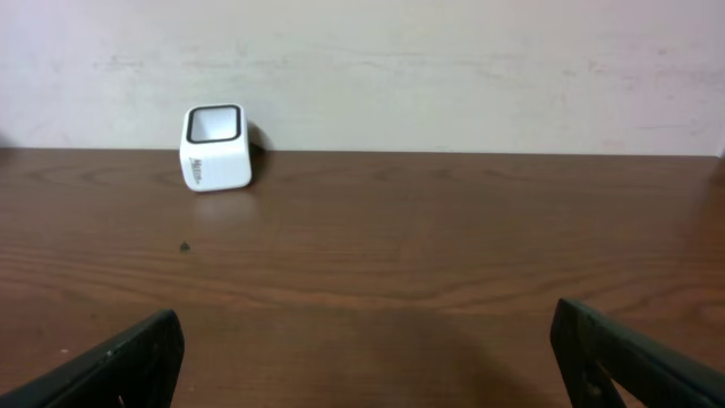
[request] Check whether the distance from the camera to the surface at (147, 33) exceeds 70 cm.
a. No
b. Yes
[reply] a
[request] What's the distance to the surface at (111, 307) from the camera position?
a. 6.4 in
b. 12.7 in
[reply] b
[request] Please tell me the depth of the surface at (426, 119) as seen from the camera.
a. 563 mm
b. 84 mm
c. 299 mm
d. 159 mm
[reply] a
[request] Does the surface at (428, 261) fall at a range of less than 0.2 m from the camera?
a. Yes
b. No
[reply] b
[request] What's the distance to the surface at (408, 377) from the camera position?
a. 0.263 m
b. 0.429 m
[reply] a
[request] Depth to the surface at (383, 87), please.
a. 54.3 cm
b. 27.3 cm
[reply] a
